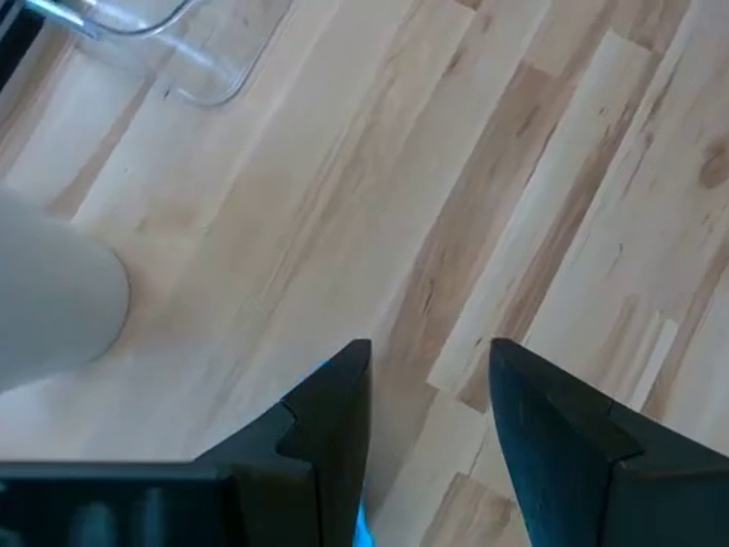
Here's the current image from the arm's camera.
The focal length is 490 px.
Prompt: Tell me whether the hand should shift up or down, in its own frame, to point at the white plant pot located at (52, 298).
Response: down

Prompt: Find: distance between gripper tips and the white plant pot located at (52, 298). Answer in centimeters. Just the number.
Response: 22.0

